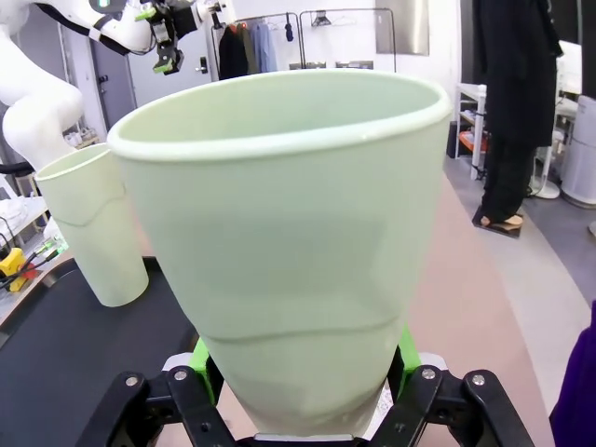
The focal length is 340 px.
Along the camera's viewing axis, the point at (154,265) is 37.3 cm out.
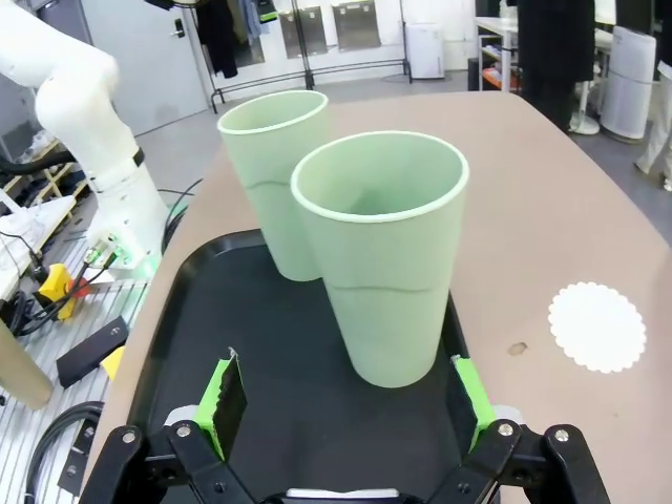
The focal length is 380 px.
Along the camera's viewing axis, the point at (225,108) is 354.1 cm out.
